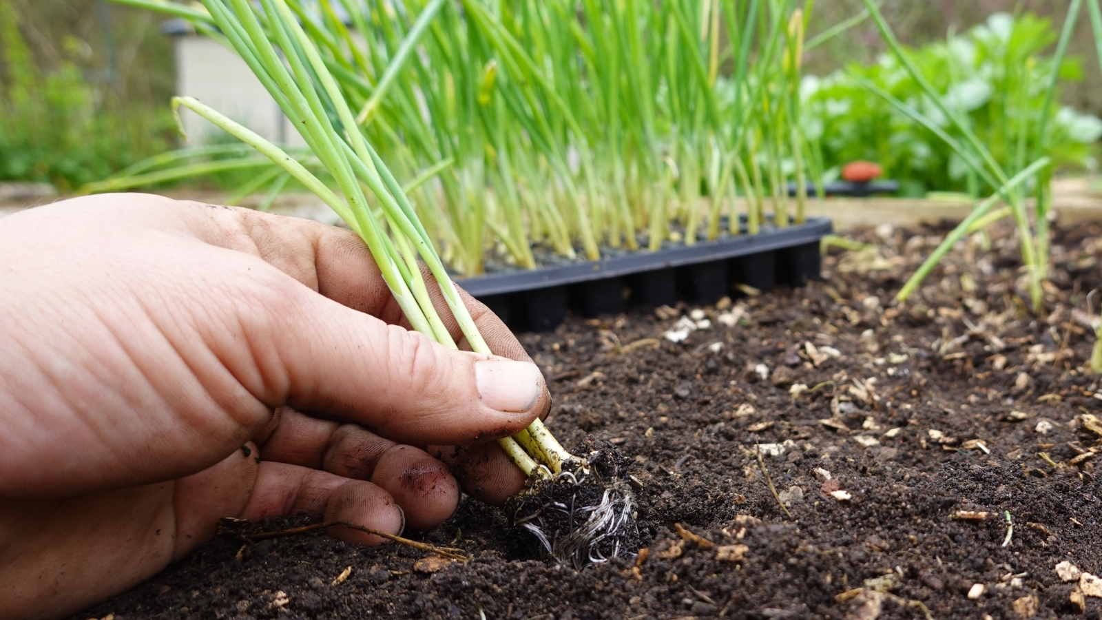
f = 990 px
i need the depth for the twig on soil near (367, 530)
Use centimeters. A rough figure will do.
Measured from the camera, the twig on soil near (367, 530) is 23 centimeters away.
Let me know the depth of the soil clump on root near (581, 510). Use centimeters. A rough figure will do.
The soil clump on root near (581, 510) lies at roughly 23 centimeters from the camera.
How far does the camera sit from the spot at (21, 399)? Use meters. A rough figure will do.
The spot at (21, 399) is at a depth of 0.18 meters.
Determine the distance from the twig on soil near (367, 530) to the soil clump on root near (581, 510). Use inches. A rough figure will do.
A straight line from the twig on soil near (367, 530) to the soil clump on root near (581, 510) would be 2 inches long.
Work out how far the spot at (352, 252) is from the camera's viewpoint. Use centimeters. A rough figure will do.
The range from the camera to the spot at (352, 252) is 26 centimeters.
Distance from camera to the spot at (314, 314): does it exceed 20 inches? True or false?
false
